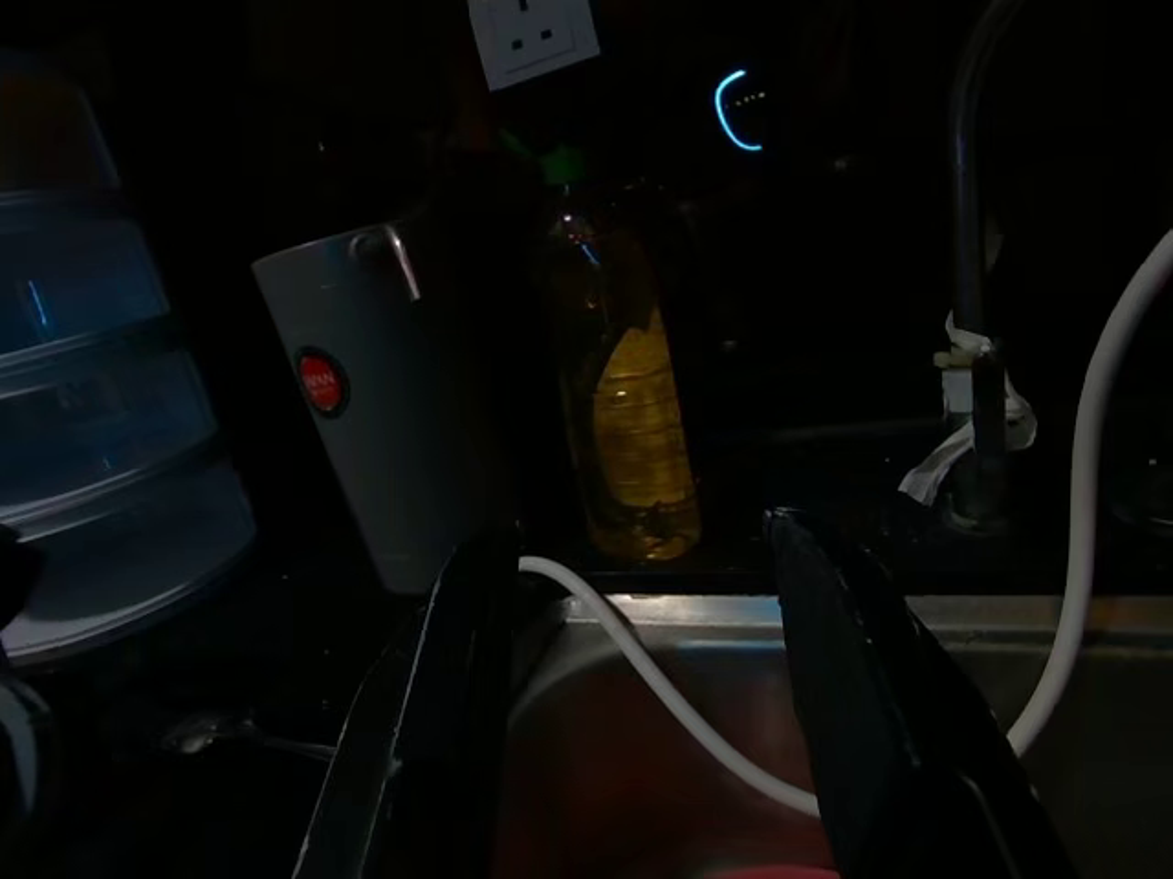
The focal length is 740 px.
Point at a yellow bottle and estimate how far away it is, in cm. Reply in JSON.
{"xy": [625, 429], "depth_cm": 47.0}
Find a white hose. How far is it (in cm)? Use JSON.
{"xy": [1150, 279], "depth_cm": 28.7}
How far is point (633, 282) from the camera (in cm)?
43.2
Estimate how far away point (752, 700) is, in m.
0.425
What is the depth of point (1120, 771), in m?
0.362
